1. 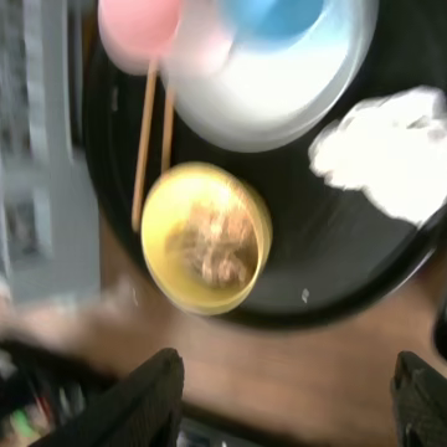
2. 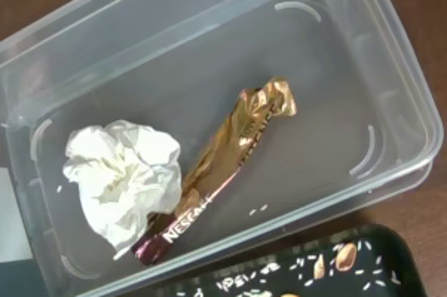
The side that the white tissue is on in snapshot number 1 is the right.
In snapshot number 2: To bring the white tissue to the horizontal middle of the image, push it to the right.
